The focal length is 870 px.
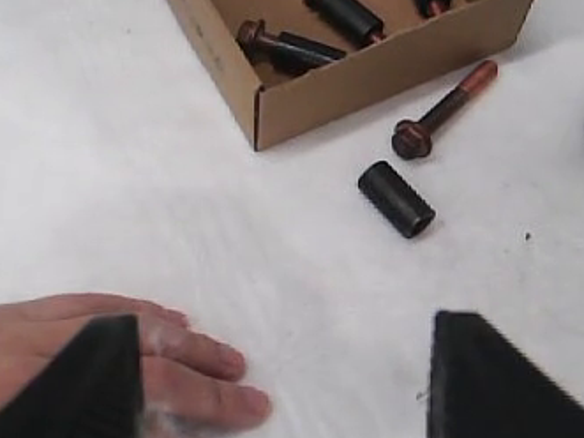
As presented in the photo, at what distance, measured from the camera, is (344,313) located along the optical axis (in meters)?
0.369

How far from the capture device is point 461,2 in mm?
448

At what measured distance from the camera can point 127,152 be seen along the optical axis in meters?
0.402

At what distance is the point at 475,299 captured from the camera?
0.375 m

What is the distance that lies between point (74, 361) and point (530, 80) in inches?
14.62

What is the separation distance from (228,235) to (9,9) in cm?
17.4

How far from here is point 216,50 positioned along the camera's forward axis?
1.303 ft

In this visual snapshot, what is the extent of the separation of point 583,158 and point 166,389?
224 mm

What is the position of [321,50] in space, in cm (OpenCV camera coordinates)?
(1.5, -8.2, 41.6)

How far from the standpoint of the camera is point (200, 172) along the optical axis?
39.9 cm

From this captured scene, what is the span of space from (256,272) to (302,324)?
0.030 meters

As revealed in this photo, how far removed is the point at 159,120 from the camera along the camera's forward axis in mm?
411

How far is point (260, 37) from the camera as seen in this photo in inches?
16.52

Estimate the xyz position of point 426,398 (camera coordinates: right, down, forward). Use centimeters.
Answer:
(5.3, 7.0, 35.4)

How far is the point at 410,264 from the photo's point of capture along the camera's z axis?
38.2 centimetres

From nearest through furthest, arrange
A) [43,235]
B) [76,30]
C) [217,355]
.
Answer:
[217,355] < [43,235] < [76,30]

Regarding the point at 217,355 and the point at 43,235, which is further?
the point at 43,235

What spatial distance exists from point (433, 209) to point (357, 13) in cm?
11.3

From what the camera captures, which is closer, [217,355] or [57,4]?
[217,355]

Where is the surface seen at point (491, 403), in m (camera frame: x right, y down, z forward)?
(0.021, 0.019, 0.093)

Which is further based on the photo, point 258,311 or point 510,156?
point 510,156

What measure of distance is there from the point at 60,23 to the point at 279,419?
229 mm

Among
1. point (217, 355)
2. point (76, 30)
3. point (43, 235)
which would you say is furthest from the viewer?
point (76, 30)
